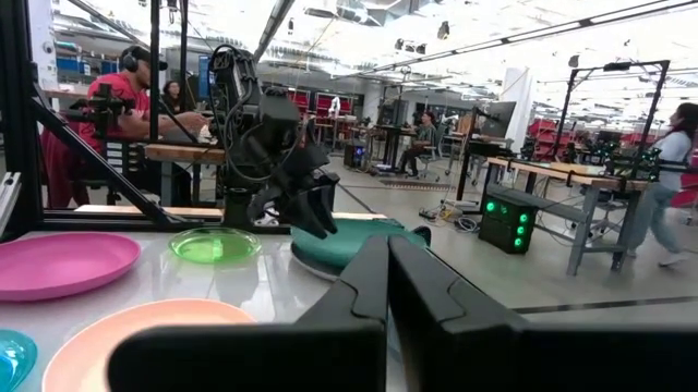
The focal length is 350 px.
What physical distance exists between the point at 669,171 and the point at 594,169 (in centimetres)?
75.3

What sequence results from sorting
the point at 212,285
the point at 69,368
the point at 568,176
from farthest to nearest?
the point at 568,176, the point at 212,285, the point at 69,368

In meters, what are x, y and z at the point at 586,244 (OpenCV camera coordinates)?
(2.313, 0.486, 3.402)

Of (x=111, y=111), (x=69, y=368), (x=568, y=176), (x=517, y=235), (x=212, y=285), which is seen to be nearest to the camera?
(x=69, y=368)

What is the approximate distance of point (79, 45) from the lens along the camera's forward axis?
4554mm

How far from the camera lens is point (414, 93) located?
5.722 metres

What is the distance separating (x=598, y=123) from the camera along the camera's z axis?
4419 millimetres

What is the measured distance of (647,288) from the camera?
292.9 centimetres

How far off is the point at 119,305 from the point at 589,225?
3.643 m

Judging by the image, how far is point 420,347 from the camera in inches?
2.78

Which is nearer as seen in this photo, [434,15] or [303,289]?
[303,289]

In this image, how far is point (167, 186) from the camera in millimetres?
2038

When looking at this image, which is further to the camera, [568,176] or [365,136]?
[365,136]

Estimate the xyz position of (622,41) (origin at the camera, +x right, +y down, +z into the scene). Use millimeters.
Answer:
(3653, -2031, 4659)

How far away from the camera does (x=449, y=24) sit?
17.559 feet

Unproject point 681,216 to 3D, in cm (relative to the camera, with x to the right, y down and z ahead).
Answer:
(504.4, 33.1, 530.1)

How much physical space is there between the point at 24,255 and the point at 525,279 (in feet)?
10.084

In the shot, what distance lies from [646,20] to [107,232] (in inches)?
242.05

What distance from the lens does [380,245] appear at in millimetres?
95

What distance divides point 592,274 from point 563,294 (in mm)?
722

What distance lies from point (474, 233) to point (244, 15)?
4257 millimetres

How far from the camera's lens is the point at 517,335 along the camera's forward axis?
0.123 ft

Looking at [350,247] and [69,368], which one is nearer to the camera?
[69,368]
